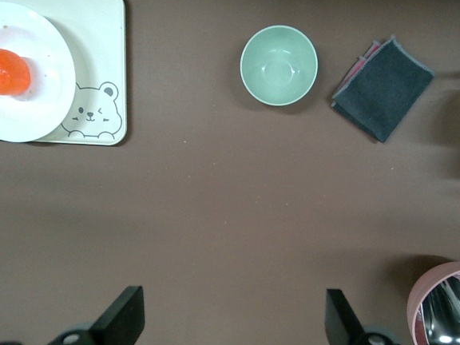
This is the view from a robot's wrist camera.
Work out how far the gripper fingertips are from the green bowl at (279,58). ~44.4 centimeters
